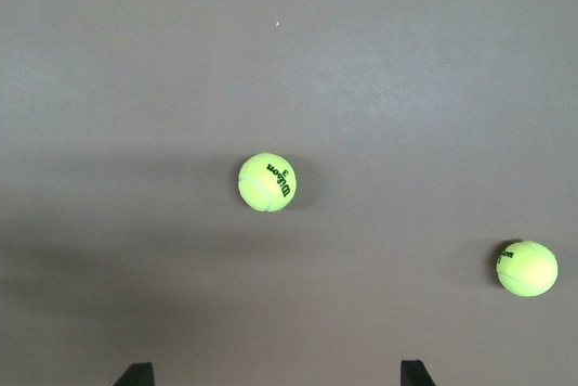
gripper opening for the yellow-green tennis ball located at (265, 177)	7 cm.
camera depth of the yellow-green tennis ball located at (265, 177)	47 cm.
